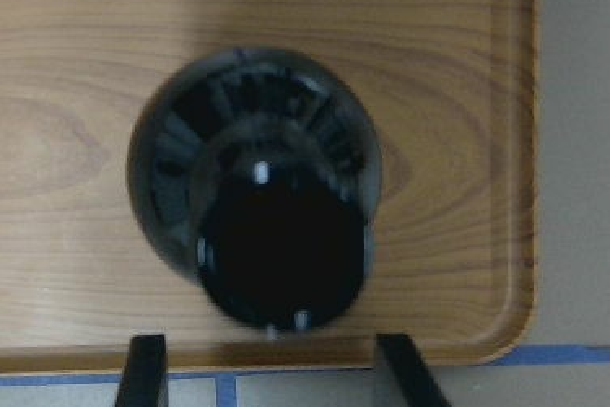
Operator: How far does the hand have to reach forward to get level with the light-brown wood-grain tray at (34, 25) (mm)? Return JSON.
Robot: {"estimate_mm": 212}
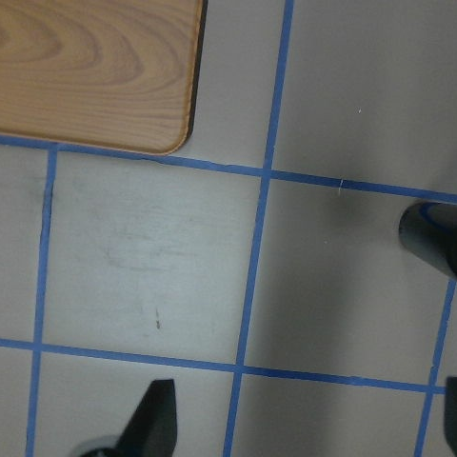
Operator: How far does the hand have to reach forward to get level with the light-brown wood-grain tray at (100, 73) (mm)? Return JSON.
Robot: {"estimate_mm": 344}
